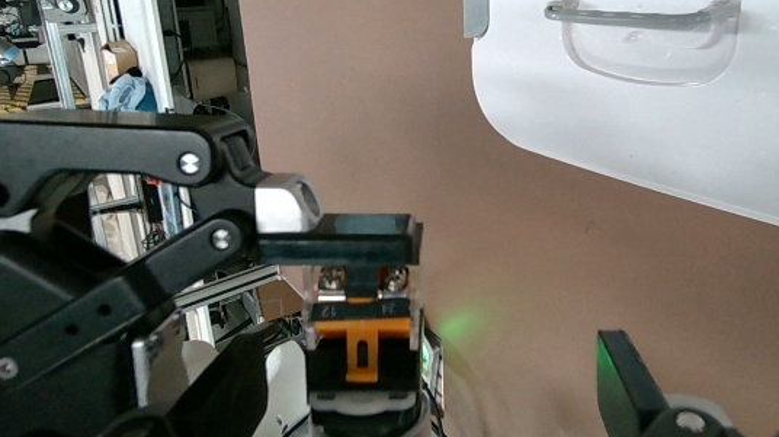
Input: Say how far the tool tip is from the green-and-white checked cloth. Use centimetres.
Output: no green-and-white checked cloth in this image
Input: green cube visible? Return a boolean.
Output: false
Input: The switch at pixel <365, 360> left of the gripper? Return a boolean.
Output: true
